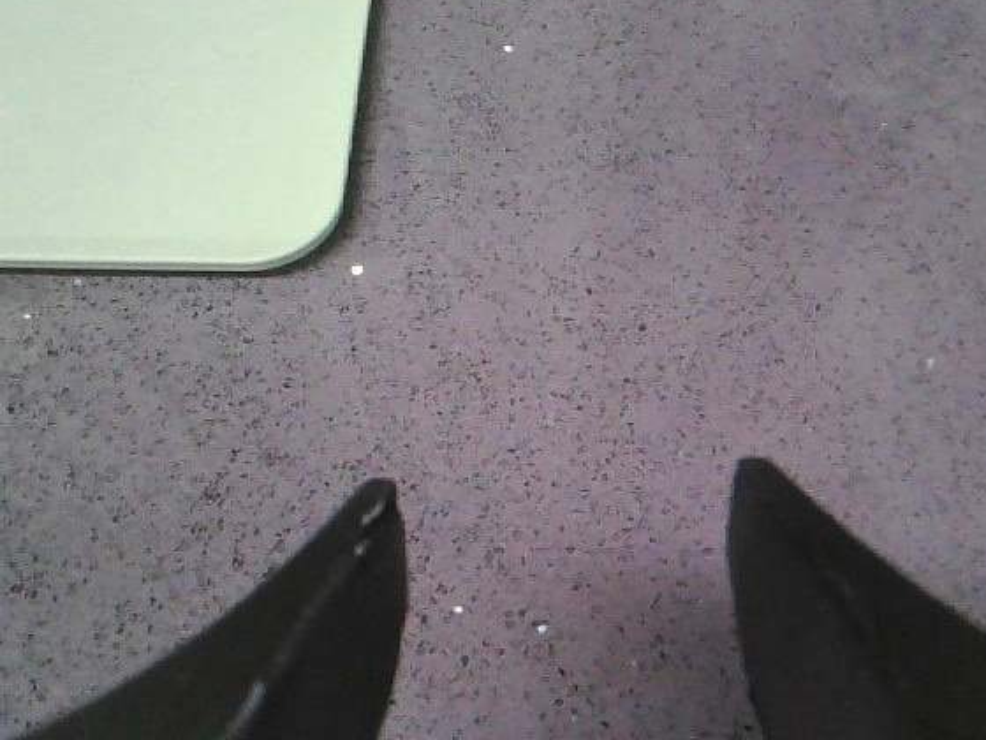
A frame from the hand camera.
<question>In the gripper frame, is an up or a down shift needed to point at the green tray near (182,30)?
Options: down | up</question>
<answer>up</answer>
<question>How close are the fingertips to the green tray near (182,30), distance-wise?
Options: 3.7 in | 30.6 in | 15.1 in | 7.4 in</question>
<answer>15.1 in</answer>
